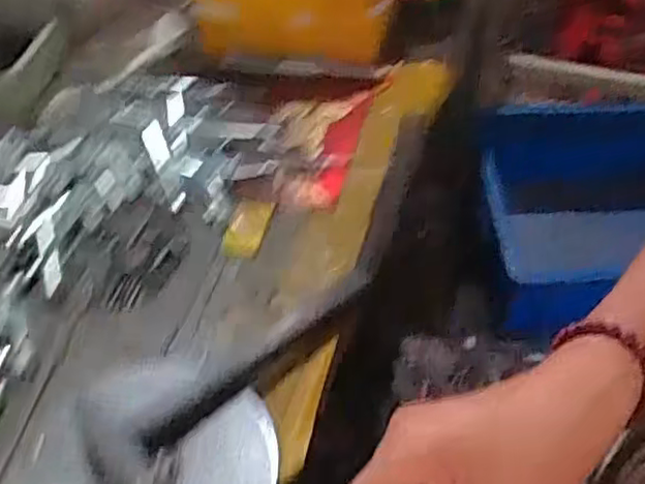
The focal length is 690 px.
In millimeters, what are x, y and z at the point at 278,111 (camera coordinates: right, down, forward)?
(-34, -104, 555)

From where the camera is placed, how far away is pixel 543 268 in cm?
111.9

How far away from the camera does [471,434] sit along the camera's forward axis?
0.965ft

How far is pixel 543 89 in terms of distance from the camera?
1063mm

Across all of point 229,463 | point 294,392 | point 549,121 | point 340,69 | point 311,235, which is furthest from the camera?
point 549,121

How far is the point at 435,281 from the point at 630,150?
15.48 inches

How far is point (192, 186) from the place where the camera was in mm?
489

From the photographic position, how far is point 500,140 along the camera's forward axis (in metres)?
1.029

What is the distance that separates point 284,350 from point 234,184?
0.155m

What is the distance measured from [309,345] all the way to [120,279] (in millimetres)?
133

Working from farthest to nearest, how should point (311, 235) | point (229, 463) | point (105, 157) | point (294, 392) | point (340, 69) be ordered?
1. point (340, 69)
2. point (105, 157)
3. point (311, 235)
4. point (294, 392)
5. point (229, 463)

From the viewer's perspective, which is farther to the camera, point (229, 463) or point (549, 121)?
point (549, 121)

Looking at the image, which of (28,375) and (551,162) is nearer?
(28,375)

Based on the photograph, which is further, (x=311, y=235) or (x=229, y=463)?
(x=311, y=235)

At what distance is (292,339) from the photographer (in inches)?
15.17

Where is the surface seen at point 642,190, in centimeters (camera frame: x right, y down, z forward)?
(51.3, -8.2, 108.4)

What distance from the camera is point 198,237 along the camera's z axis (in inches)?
18.29

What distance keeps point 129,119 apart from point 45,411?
0.244m

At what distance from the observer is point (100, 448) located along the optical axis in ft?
1.160

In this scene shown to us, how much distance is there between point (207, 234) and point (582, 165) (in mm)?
774

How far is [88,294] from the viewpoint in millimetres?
425

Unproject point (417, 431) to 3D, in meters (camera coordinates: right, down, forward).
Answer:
(0.042, 0.083, 0.302)

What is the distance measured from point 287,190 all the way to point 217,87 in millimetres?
132
